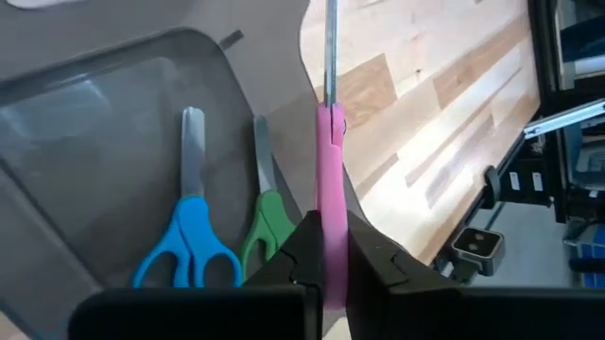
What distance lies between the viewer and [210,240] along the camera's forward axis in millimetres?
173

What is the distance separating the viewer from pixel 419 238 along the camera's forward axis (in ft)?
1.09

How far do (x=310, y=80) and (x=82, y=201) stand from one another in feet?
0.54

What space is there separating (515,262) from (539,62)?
117.19 inches

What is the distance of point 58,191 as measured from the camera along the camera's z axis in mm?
138

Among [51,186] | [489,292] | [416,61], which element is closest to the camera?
[489,292]

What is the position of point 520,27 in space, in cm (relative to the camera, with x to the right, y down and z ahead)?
(36.5, -24.6, 51.2)

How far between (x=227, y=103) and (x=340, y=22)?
0.13 meters

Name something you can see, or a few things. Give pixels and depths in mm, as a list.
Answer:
- pink handle shank [331, 203]: 93 mm
- grey tray [95, 142]: 147 mm

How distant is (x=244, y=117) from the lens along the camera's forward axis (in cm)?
19.8

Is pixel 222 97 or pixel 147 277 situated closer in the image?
pixel 147 277

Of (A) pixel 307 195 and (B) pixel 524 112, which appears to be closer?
(A) pixel 307 195

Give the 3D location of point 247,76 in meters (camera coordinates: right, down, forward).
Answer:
(-0.037, -0.062, 0.199)

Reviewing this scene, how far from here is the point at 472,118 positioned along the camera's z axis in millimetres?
405

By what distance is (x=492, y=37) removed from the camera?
44.3 centimetres

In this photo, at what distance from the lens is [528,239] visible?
3.08 metres

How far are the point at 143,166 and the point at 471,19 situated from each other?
0.43 meters

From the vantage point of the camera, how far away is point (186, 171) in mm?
167
